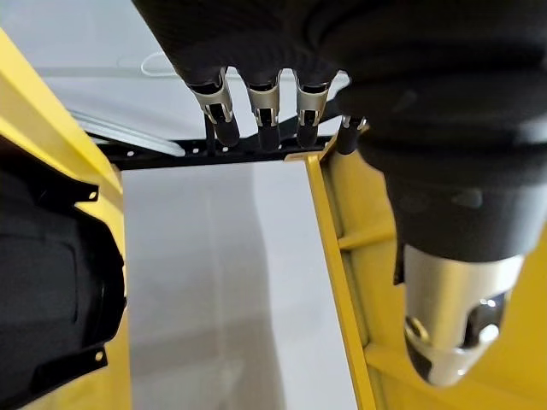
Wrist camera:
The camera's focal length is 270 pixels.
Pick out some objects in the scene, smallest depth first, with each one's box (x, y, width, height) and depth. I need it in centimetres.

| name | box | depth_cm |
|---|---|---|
| black plastic part | [385, 174, 162, 88] | 5.8 |
| black plastic part | [405, 334, 27, 47] | 8.1 |
| black plastic part | [336, 117, 26, 38] | 18.4 |
| yellow plastic bin | [0, 29, 131, 381] | 21.4 |
| black plastic part | [0, 137, 126, 271] | 21.7 |
| silver metal strip | [68, 109, 117, 47] | 35.8 |
| yellow plastic bin | [304, 148, 243, 262] | 42.1 |

